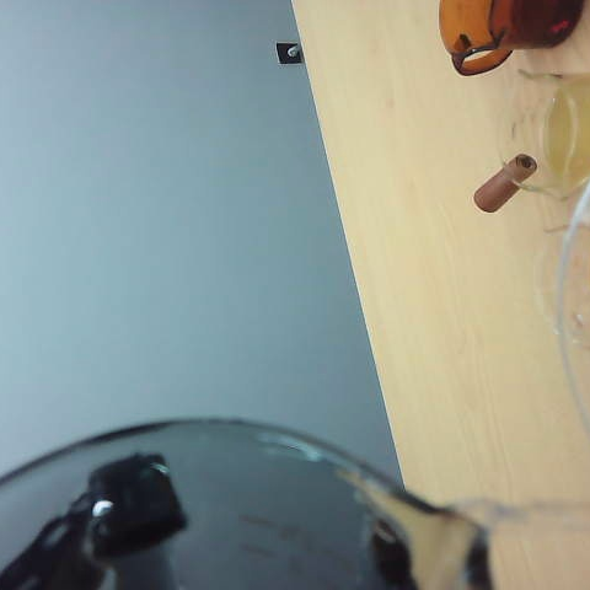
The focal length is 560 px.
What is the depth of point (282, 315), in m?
1.754
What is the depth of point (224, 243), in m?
1.780
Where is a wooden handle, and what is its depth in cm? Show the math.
Pixel: (502, 187)
Endpoints: (479, 208), (530, 156)
Span in pixels = √((530 − 479)² + (208 − 156)²) = 73 px
True span ≈ 4.4 cm
Depth = focal length × true span ÷ span in pixels = 560 × 4.4 ÷ 73 = 33.8 cm
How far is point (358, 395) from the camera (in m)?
1.749
